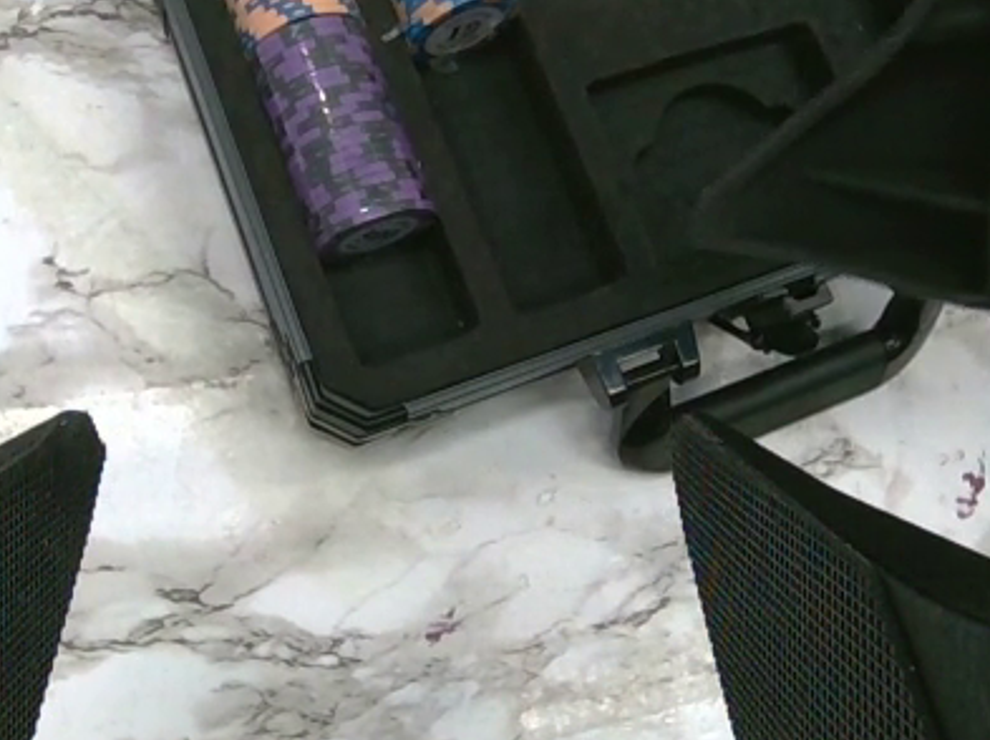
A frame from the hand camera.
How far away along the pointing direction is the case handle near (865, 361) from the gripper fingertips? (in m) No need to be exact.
0.14 meters

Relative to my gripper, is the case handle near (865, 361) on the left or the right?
right

